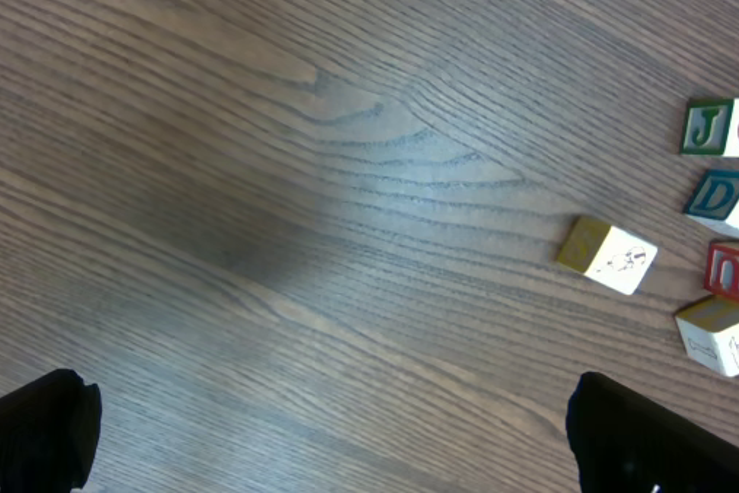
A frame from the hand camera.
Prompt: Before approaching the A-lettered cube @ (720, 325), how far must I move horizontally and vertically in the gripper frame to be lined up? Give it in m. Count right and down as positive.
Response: 0.231, 0.094

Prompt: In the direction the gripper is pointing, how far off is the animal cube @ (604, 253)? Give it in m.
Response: 0.150

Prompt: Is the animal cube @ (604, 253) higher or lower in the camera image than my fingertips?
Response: higher

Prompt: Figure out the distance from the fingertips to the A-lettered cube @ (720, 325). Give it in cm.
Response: 28.9

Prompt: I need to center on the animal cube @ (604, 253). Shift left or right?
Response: right

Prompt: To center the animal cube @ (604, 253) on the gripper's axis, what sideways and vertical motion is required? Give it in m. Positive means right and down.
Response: 0.154, 0.049

